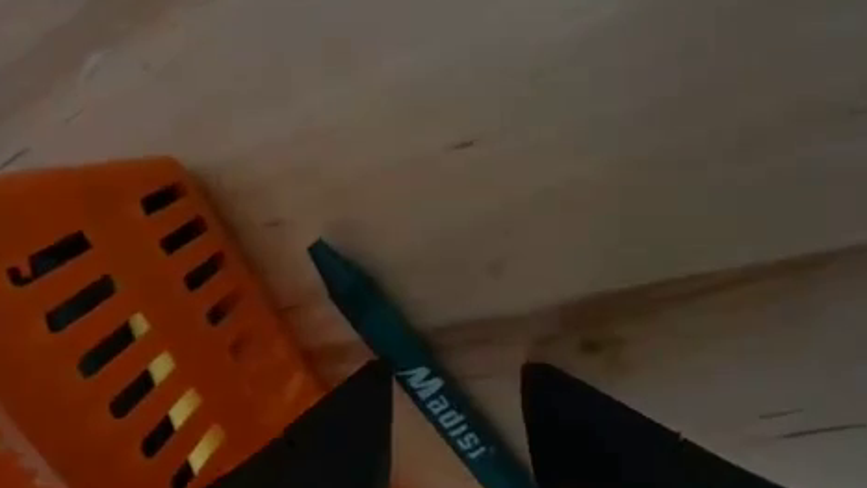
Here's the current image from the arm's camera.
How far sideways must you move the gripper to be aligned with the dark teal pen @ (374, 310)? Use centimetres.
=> left 1.7 centimetres
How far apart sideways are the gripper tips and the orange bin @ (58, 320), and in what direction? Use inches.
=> left 2.1 inches
